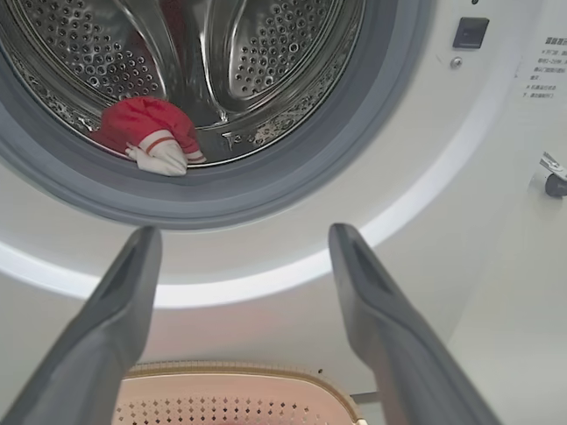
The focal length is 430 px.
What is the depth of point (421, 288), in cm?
43.2
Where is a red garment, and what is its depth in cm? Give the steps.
Position in the image: (142, 116)
Edges: (101, 119), (195, 133)
Size in pixels = sqrt((195 - 101)**2 + (133 - 119)**2) = 95 px
Physical size ~ 8.0 cm
Depth = focal length * physical size / size in pixels = 430 * 8.0 / 95 = 36.2 cm
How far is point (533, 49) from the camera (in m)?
0.295
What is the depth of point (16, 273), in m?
0.353
